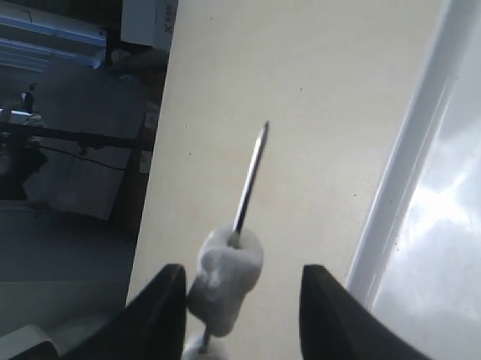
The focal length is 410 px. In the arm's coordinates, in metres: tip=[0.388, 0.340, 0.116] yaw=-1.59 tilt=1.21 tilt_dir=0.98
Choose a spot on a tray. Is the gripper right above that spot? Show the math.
Tray: pixel (433, 273)
Going straight down, the gripper lands at: (244, 293)
Offset right in the picture ≈ -0.044 m (measured parallel to the ground, though from here the point appears right of the landing spot)
Offset up in the picture ≈ 0.004 m
Picture right, in the arm's axes = (cos(yaw), sin(yaw)) = (cos(-1.59), sin(-1.59)) = (-0.019, -1.000)
Picture up, in the arm's axes = (-sin(yaw), cos(yaw)) = (1.000, -0.019)
Move = offset right · picture right + offset up · picture up = -0.044 · (-0.019, -1.000) + 0.004 · (1.000, -0.019) = (0.005, 0.044) m
Target = tip + move = (0.388, 0.340) + (0.005, 0.044) = (0.393, 0.384) m
Length of the move = √(0.005² + 0.044²) = 0.044 m
Lined up (within 0.02 m)? 0.044 ≥ 0.02, so no
